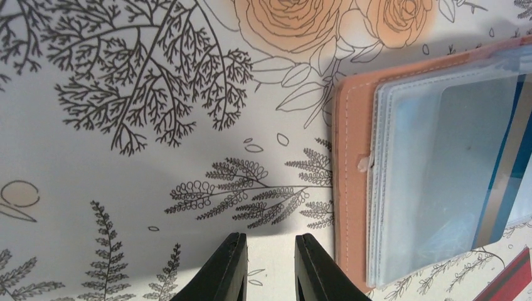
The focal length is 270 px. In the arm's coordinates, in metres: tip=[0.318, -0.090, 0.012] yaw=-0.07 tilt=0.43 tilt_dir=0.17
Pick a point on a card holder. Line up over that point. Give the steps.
Card holder: pixel (451, 113)
Where the gripper would land: (265, 237)
Error right in the picture ≈ 0.071 m
Error up in the picture ≈ 0.043 m
Picture right, in the arm's axes = (cos(yaw), sin(yaw)) = (cos(-0.07), sin(-0.07)) = (0.998, -0.070)
Picture up, in the arm's axes = (-sin(yaw), cos(yaw)) = (0.070, 0.998)
Move = error right * picture right + error up * picture up = 0.071 * (0.998, -0.070) + 0.043 * (0.070, 0.998) = (0.074, 0.038) m
Target = tip + move = (0.318, -0.090) + (0.074, 0.038) = (0.392, -0.052) m
Length of the move = sqrt(0.074^2 + 0.038^2) = 0.083 m
Lined up before the move (within 0.02 m)? 0.083 >= 0.02, so no
